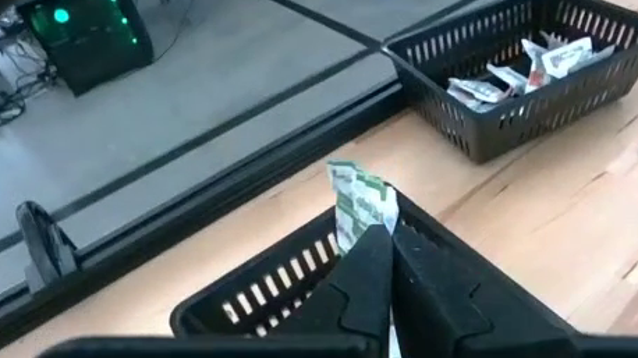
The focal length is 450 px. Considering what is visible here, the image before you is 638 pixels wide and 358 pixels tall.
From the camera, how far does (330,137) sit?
12.75 inches

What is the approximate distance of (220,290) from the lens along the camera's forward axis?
0.19 meters

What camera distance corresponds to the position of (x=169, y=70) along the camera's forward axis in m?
2.44

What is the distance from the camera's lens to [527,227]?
24.5cm

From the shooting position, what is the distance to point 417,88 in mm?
304

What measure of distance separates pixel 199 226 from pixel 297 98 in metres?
1.75

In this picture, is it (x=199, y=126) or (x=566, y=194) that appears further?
(x=199, y=126)

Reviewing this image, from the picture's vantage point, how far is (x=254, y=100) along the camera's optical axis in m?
2.06

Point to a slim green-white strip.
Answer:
[364, 206]

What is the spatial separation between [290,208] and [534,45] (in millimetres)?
226

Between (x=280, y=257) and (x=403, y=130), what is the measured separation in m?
0.17

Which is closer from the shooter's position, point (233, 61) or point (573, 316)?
point (573, 316)

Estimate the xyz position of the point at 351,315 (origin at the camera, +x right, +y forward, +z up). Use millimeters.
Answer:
(5, 64, -19)

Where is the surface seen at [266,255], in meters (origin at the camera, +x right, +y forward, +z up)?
(-0.022, 0.200, -0.033)

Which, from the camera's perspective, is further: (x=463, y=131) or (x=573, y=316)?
(x=463, y=131)

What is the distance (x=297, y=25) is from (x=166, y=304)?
2.49 metres

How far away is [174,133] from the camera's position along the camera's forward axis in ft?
6.51

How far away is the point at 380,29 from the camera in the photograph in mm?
2320
